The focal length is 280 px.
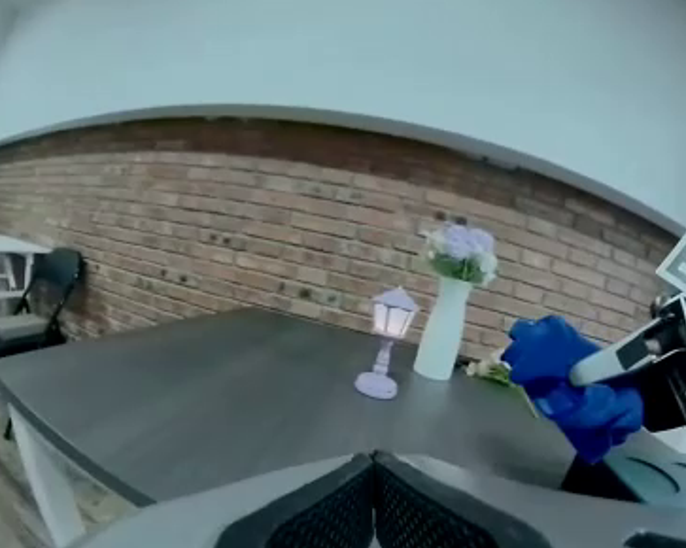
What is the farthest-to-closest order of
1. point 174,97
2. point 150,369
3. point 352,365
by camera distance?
point 174,97
point 352,365
point 150,369

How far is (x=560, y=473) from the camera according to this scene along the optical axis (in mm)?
270

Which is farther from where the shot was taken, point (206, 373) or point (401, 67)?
point (401, 67)

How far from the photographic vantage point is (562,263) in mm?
829

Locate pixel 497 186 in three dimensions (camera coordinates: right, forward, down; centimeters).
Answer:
(51.3, 87.9, -30.7)

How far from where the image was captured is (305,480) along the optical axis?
80mm

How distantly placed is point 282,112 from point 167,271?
753mm

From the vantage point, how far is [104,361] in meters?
0.34

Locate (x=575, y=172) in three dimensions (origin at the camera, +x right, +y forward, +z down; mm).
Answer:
(703, 714, -334)

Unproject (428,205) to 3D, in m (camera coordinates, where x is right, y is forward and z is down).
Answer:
(0.277, 0.917, -0.232)

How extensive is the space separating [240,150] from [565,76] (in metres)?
1.18

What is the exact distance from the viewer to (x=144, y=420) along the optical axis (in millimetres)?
251

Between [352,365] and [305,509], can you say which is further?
[352,365]

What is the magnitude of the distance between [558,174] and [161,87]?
149.4cm

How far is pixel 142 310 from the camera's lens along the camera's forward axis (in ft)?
3.63

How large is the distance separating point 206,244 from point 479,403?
3.409 feet

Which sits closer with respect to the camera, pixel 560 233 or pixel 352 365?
pixel 352 365

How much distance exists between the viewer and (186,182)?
1.09 m

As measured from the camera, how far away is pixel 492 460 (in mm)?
300

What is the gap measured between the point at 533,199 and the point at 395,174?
0.48 m

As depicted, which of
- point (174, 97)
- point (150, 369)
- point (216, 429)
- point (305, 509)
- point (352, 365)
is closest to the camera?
point (305, 509)

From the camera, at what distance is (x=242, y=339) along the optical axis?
2.002ft

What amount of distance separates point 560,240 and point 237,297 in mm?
1163
